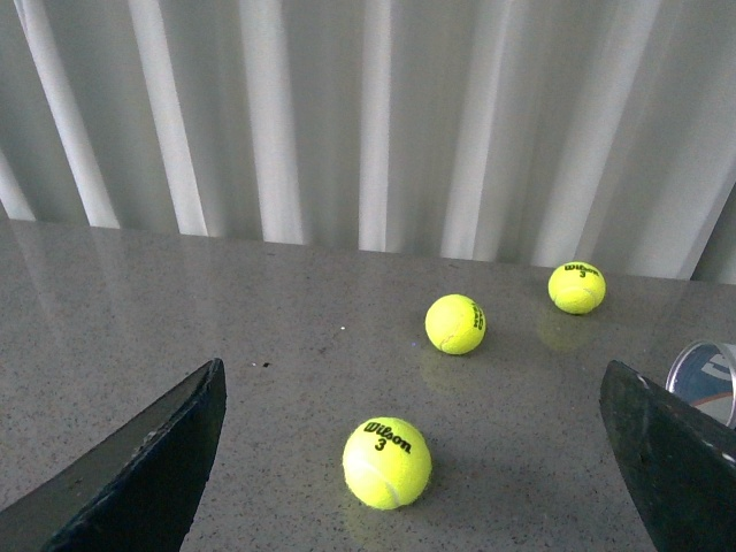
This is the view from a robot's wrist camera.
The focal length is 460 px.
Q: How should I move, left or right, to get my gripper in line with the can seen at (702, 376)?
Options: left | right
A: right
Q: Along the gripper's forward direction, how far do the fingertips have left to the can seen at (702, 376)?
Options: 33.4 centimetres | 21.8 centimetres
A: 21.8 centimetres
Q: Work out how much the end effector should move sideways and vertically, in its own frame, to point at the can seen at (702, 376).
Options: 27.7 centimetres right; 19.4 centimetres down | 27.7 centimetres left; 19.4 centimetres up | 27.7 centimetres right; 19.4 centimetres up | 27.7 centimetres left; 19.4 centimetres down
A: 27.7 centimetres right; 19.4 centimetres down
